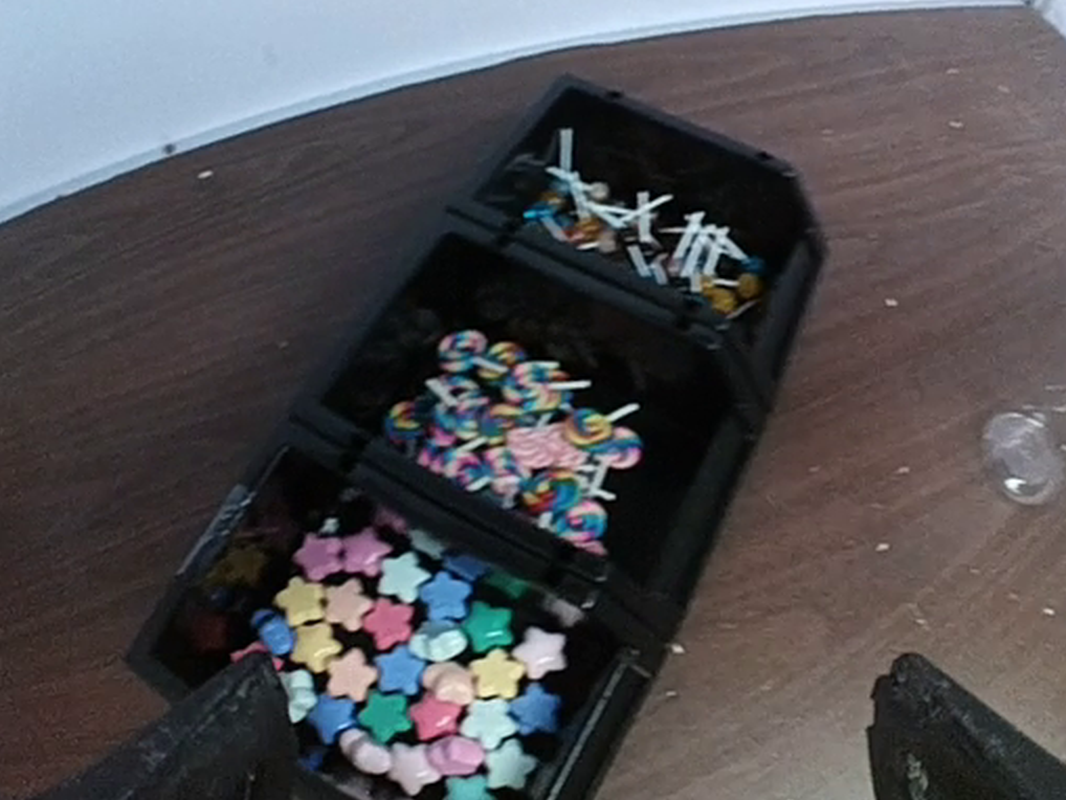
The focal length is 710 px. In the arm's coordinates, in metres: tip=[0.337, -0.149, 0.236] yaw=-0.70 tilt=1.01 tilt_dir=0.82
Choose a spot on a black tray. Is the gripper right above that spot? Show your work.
Black tray: pixel (633, 149)
Where the gripper would land: (541, 734)
Gap right in the image ≈ 0.042 m
Gap up in the image ≈ 0.299 m
Image right, in the arm's axes = (cos(yaw), sin(yaw)) = (cos(-0.70), sin(-0.70)) = (0.765, -0.644)
Image up, in the arm's axes = (-sin(yaw), cos(yaw)) = (0.644, 0.765)
Move = gap right × image right + gap up × image up = 0.042 × (0.765, -0.644) + 0.299 × (0.644, 0.765) = (0.225, 0.202) m
Target = tip + move = (0.337, -0.149) + (0.225, 0.202) = (0.562, 0.053) m
Distance to move = √(0.225² + 0.202²) = 0.302 m
Lined up (within 0.02 m)? 0.302 ≥ 0.02, so no
